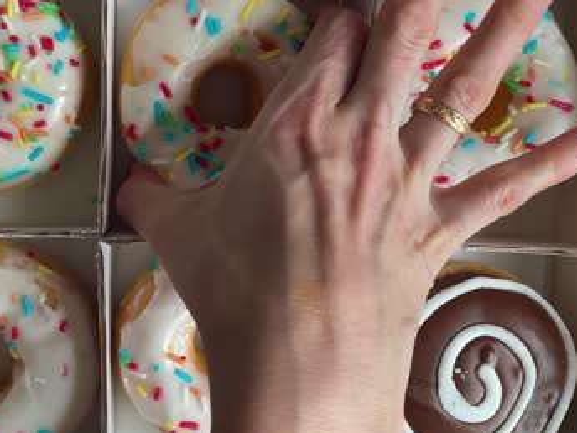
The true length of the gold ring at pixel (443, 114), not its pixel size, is 0.019 metres.
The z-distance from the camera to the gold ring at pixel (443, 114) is 0.349 metres.
